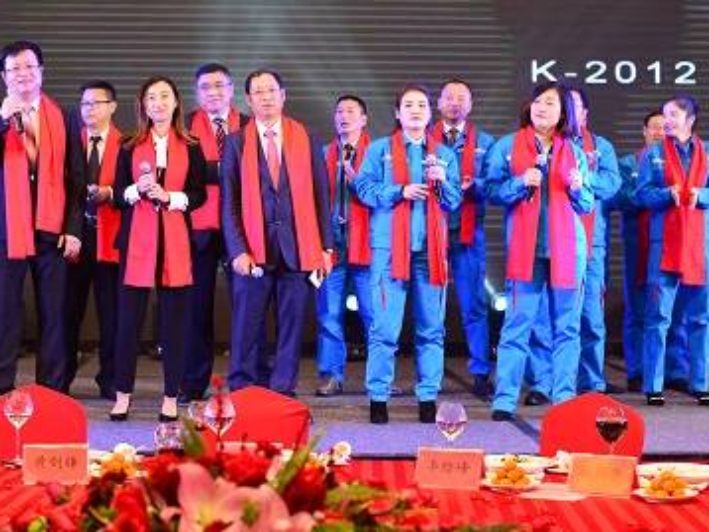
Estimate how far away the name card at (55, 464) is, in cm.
463.0
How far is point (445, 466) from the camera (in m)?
4.59
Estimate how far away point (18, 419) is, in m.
4.91
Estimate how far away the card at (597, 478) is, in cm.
486.0
